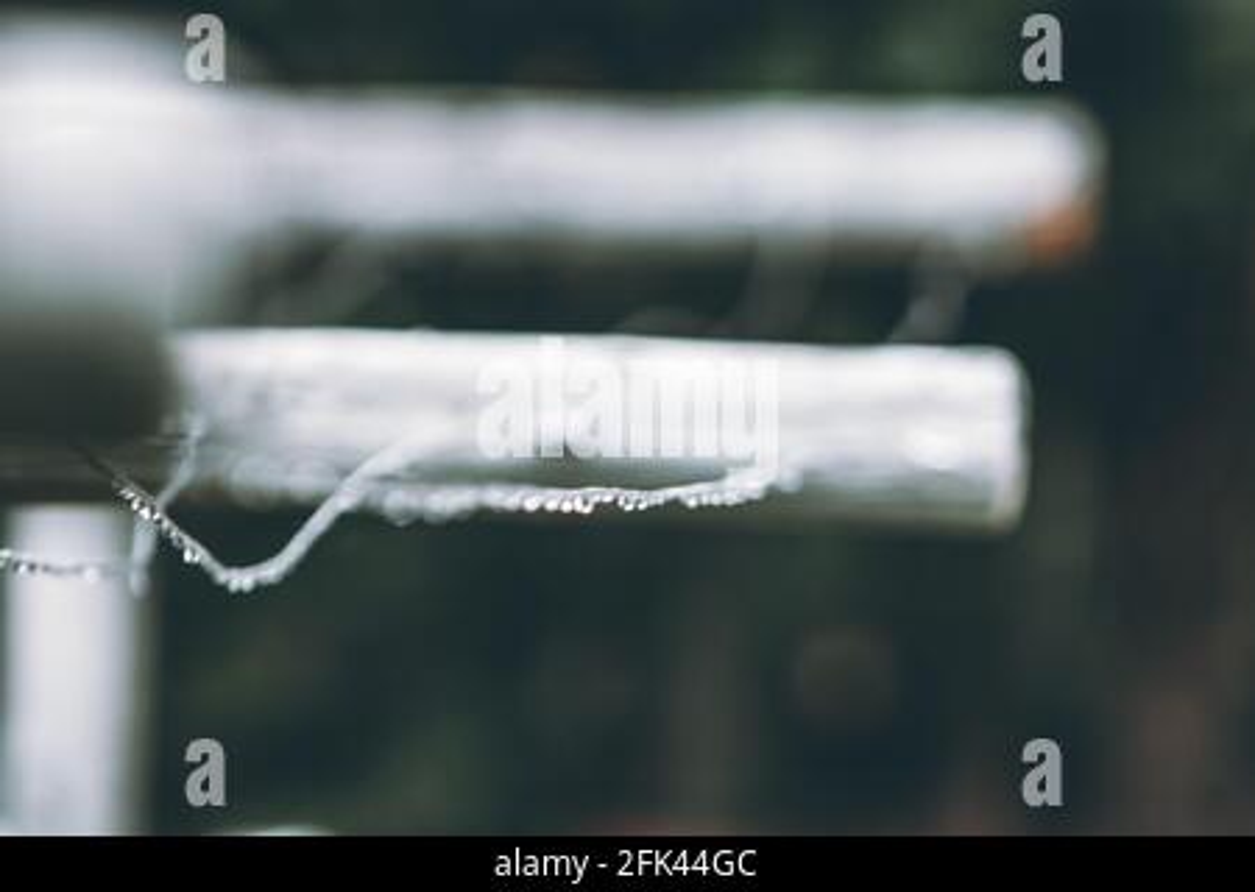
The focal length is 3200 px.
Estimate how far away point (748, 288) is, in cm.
64.8
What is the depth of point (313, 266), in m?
0.59
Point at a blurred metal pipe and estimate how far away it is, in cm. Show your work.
Position in the image: (430, 380)
Endpoints: (188, 397), (1024, 439)
Size in pixels = √((1024 − 188)² + (439 − 397)²) = 837 px
Physical size ≈ 13.0 cm
Depth = focal length × physical size ÷ size in pixels = 3200 × 13.0 ÷ 837 = 49.7 cm
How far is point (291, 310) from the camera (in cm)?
57.5
